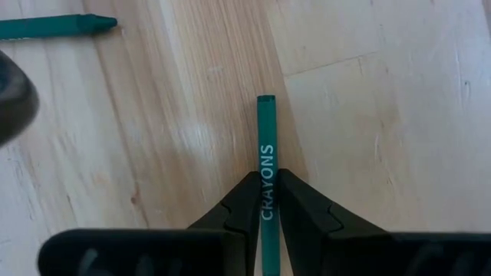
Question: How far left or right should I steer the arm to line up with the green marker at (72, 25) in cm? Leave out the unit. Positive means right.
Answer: -7.3

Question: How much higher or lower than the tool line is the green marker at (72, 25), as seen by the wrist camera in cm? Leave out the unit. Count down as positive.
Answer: -6.4

